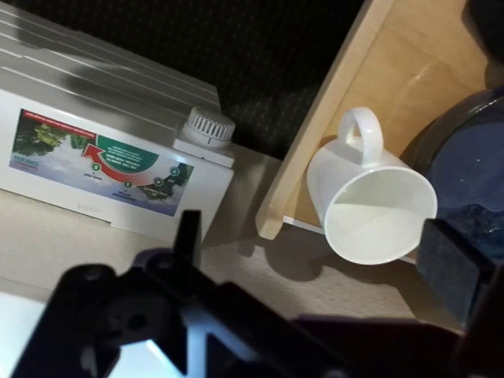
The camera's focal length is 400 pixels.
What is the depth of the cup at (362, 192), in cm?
35.9
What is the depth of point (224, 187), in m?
0.523
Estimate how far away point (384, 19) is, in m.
0.356
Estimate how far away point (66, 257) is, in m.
0.450
